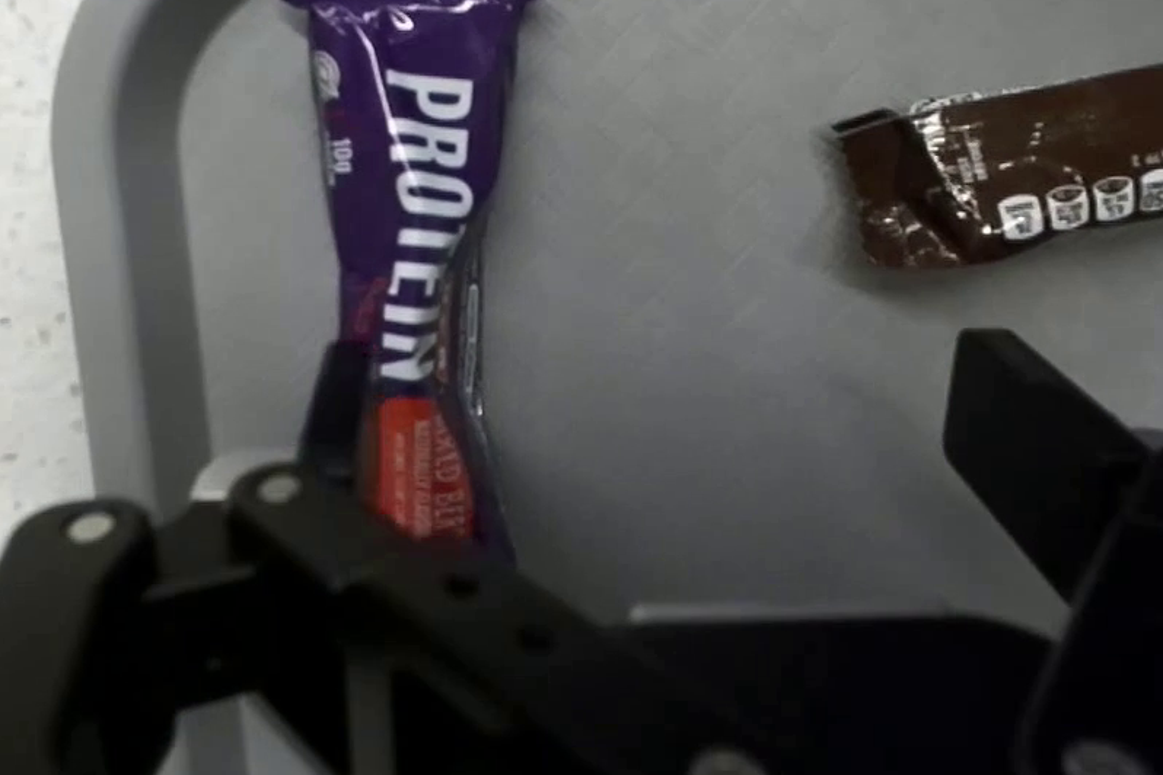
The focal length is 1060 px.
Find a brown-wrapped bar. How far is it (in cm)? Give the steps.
Pixel: (996, 169)
Edge pixels: (1111, 74), (1140, 220)
Size in the image = √((1140 − 1111)² + (220 − 74)²) = 149 px
Actual size ≈ 2.7 cm
Distance = focal length × actual size / size in the image = 1060 × 2.7 / 149 = 19.2 cm
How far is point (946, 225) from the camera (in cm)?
19.8
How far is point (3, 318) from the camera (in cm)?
22.1
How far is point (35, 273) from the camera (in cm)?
22.0
